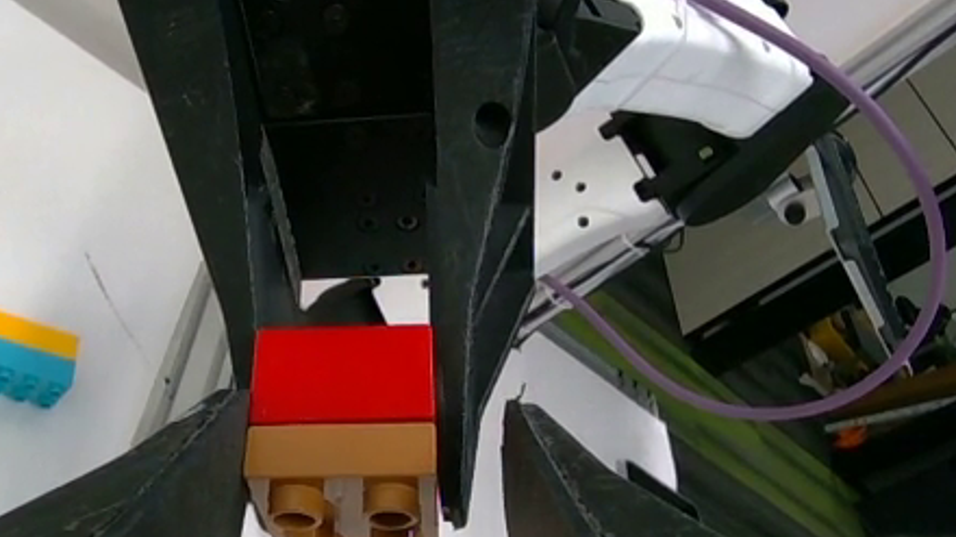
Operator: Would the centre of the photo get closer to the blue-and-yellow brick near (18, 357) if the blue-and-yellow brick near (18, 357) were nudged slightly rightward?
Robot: Yes
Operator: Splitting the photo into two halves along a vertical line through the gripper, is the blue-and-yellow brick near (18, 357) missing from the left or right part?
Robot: Right
